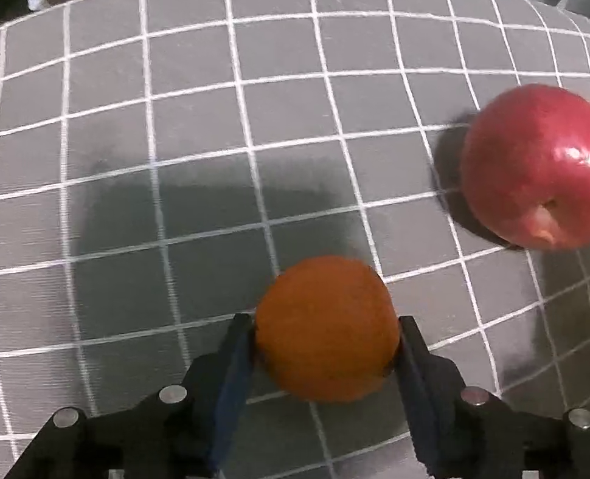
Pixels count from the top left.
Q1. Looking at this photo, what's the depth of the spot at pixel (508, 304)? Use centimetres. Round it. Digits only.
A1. 15

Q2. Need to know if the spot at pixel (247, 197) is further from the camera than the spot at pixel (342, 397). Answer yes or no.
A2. yes

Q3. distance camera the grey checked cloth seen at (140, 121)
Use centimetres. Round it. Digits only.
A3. 14

